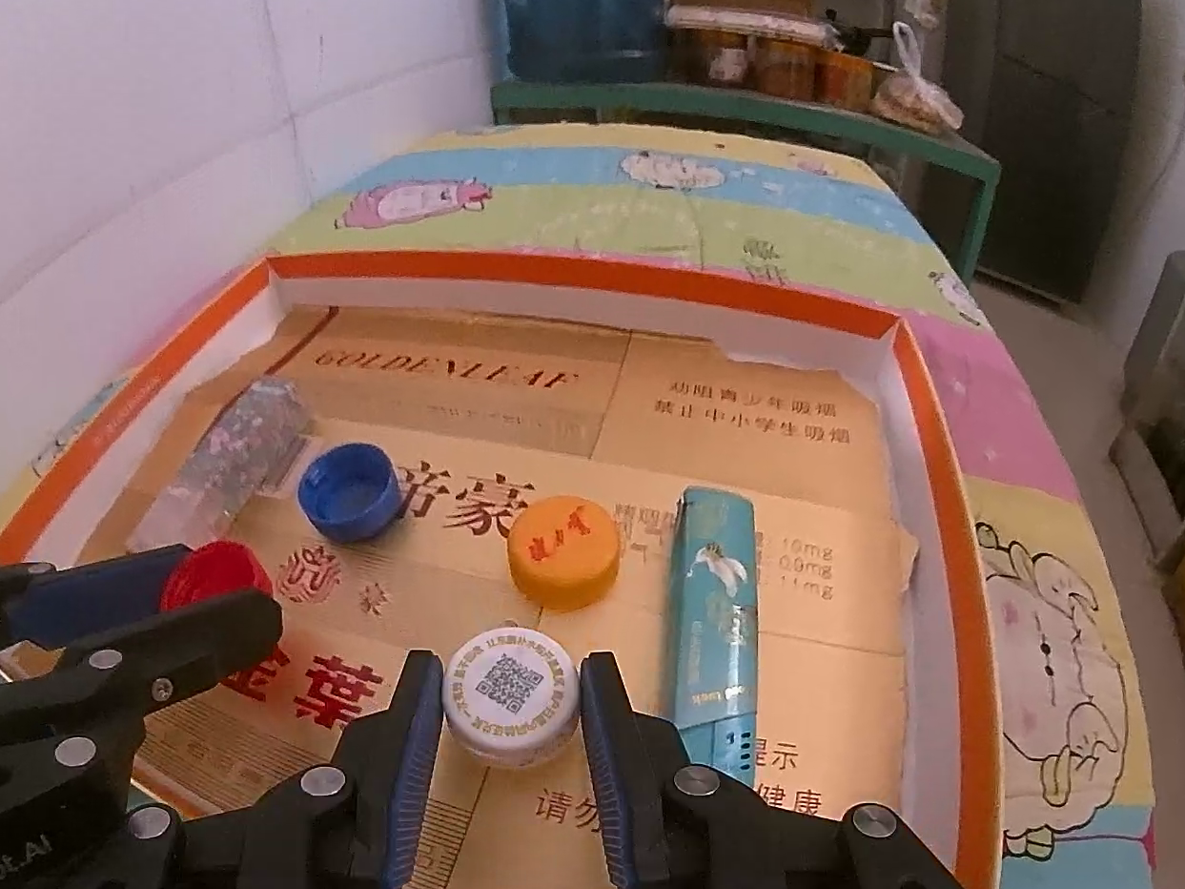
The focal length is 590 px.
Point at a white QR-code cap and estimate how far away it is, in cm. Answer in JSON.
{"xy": [513, 687], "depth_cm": 11.9}
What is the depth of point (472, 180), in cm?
41.3
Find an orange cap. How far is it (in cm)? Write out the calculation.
Pixel: (565, 548)
Opposite edges: (563, 496), (563, 610)
Apparent size = 610 − 496 = 114 px
Physical size ≈ 3.1 cm
Distance = focal length × physical size / apparent size = 590 × 3.1 / 114 = 16.0 cm
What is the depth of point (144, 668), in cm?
9.5
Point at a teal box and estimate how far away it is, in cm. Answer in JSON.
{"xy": [714, 567], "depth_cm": 14.2}
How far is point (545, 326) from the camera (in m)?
0.244
